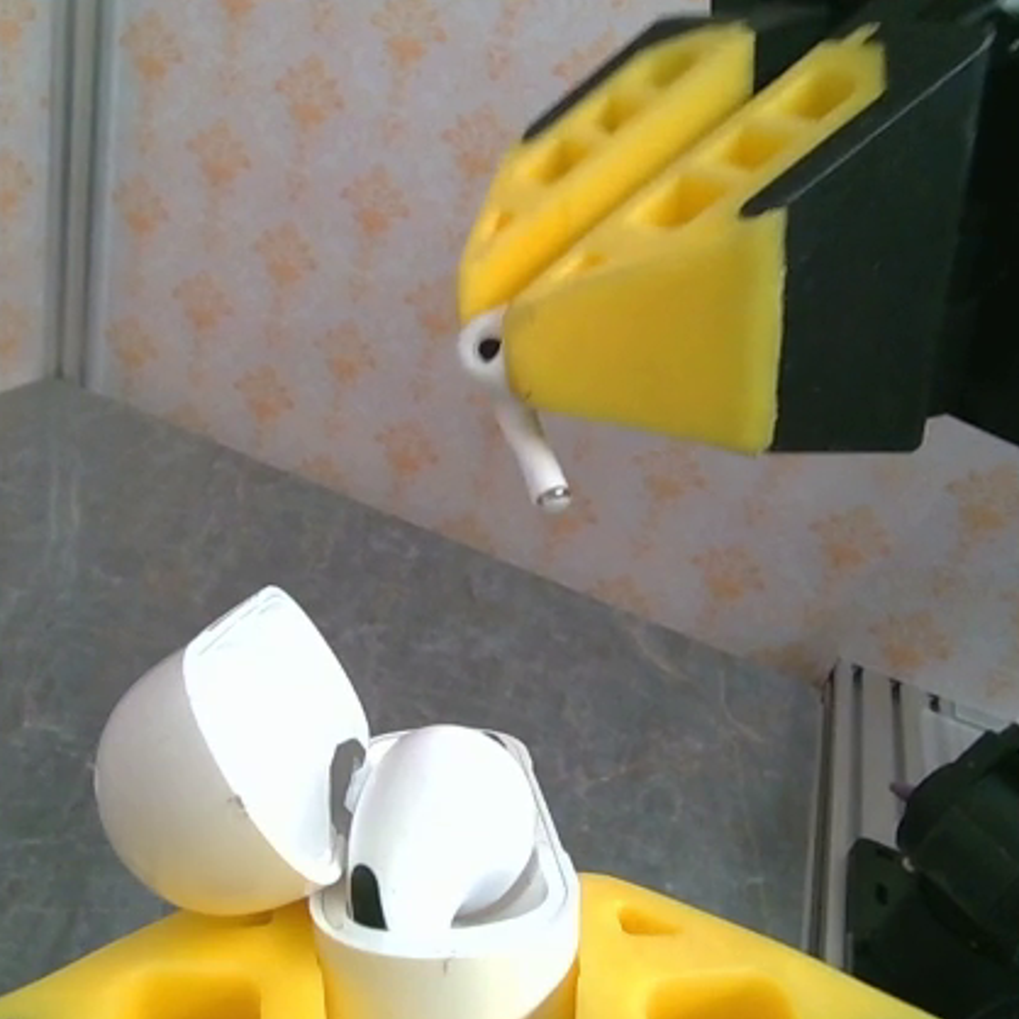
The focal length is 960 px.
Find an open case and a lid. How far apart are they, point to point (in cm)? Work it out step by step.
Open case: at (440, 959), depth ≈ 6.5 cm
Lid: at (220, 752), depth ≈ 6.6 cm
Difference in the image plane ≈ 2.1 cm
Depth difference = 6.6 − 6.5 = 0.1 cm
Total distance = √(difference in the image plane² + depth difference²) = √(2.1² + 0.1²) = 2.1 cm
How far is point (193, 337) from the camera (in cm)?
85.2
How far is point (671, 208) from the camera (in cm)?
13.3
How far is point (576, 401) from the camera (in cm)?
13.6
